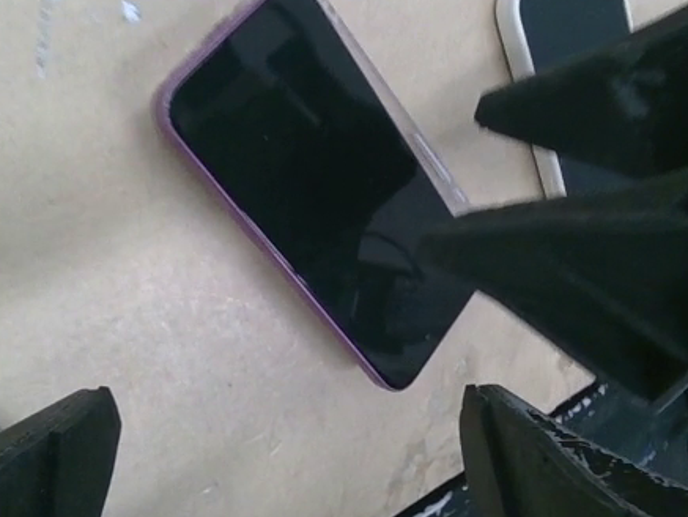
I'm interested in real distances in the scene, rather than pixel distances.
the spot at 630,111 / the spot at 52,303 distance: 19 cm.
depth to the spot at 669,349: 17 cm.
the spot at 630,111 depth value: 22 cm.
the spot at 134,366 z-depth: 23 cm.
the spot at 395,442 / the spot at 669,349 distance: 15 cm.
